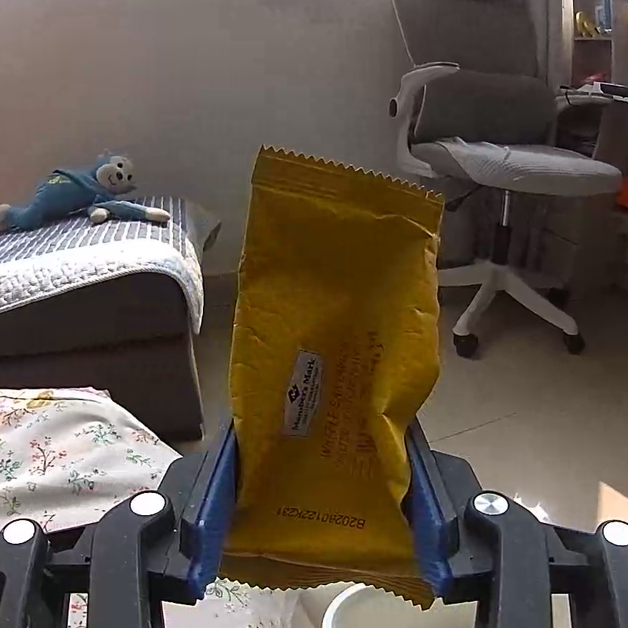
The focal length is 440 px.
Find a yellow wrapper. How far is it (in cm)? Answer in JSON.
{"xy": [335, 364], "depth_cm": 10.9}
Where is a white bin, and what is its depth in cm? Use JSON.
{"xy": [366, 619], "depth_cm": 29.8}
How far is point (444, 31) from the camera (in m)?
1.047
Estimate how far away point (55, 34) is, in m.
0.863
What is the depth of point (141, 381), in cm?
70.8
